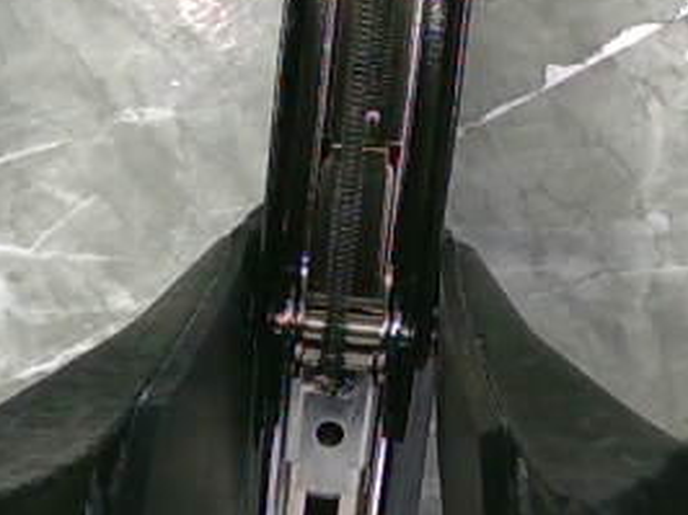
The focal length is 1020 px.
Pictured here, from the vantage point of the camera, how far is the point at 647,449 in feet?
0.254

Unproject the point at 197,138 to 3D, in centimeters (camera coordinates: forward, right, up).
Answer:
(19.9, -2.8, 2.3)

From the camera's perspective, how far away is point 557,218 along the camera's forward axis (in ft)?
0.633

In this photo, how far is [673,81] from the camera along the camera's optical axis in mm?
183

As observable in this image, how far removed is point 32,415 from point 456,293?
2.09 inches

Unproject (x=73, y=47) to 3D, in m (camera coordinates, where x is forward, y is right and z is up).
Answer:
(0.197, -0.053, 0.041)

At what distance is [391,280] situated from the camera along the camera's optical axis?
0.133 meters

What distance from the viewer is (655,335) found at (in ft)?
0.643

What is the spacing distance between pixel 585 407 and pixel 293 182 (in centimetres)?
5.7

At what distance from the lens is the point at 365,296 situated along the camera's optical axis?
0.436 ft

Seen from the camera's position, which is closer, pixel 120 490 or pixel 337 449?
pixel 120 490

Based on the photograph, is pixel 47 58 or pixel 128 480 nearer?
pixel 128 480

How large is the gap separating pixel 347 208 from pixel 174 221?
0.263ft

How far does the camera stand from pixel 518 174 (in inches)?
7.55

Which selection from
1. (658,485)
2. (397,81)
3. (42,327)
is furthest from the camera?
(42,327)

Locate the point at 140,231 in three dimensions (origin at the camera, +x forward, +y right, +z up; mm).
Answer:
(205, -40, 5)

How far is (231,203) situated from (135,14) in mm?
41

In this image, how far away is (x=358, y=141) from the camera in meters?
0.130

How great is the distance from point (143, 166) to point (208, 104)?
0.018 m

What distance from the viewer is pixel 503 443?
0.260 ft

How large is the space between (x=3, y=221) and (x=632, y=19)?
130mm

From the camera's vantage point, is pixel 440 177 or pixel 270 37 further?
pixel 270 37

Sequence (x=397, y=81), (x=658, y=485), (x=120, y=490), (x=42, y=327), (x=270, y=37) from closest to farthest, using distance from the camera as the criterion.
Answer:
(x=658, y=485), (x=120, y=490), (x=397, y=81), (x=270, y=37), (x=42, y=327)
